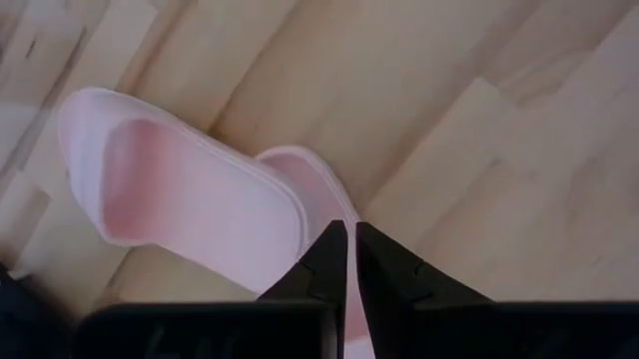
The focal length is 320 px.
<question>Tell me whether the spot at 95,72 is closer to the camera than the spot at 520,95.
(A) No (B) Yes</question>
<answer>(A) No</answer>
<question>Tell me whether the spot at 588,150 is closer to the camera than the spot at 175,287.
(A) No (B) Yes</question>
<answer>(B) Yes</answer>
<question>Tell me whether the spot at 70,218 is closer to the camera than the spot at 576,269.
(A) Yes (B) No</question>
<answer>(B) No</answer>
<question>distance from camera to the spot at 479,165?
(A) 9.0 in (B) 2.1 in (C) 18.4 in (D) 4.4 in</question>
<answer>(A) 9.0 in</answer>
<question>Report the point-to-point distance between the spot at 588,150 and the spot at 520,95.
(A) 2.3 in (B) 1.5 in (C) 1.0 in (D) 3.4 in</question>
<answer>(A) 2.3 in</answer>
<question>Let me check the distance from the spot at 70,218 to the spot at 479,165.
(A) 14.4 in (B) 22.7 in</question>
<answer>(A) 14.4 in</answer>
